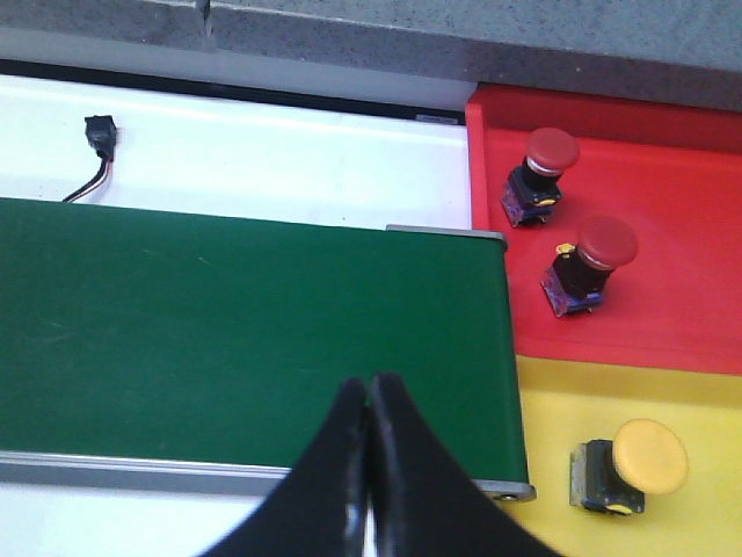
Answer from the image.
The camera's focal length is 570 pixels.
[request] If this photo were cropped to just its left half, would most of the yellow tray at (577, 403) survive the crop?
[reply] no
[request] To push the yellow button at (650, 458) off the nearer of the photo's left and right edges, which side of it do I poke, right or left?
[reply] left
